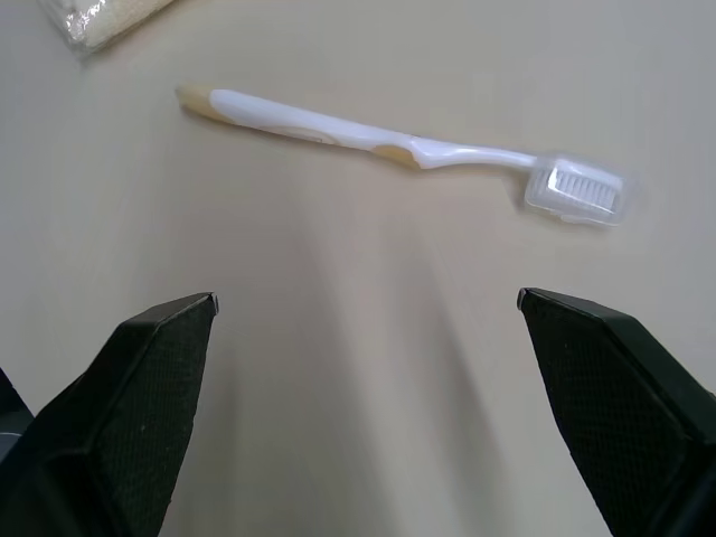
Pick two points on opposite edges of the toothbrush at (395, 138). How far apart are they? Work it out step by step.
Physical size ≈ 15.9 cm
Endpoints: (224, 89), (624, 205)
Size in the image = √((624 − 224)² + (205 − 89)²) = 416 px
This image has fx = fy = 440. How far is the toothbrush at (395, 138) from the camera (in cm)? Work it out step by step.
Distance from the camera = focal length × physical size / size in the image = 440 × 15.9 / 416 = 16.8 cm
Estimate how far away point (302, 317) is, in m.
0.156
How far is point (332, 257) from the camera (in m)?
0.164
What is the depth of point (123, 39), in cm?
20.0
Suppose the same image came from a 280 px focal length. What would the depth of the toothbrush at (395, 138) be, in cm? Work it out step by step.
Distance from the camera = focal length × physical size / size in the image = 280 × 15.9 / 416 = 10.7 cm
